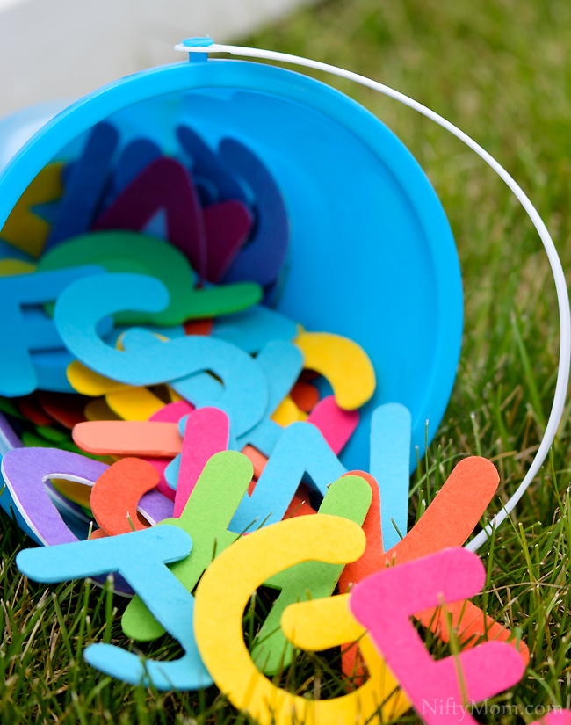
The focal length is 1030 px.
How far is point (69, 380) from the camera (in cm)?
28.8
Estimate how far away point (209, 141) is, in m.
0.34
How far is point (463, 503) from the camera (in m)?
0.25
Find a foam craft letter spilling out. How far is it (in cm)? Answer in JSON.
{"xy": [155, 266], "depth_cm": 33.1}
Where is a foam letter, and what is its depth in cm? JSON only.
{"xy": [147, 583], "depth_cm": 23.3}
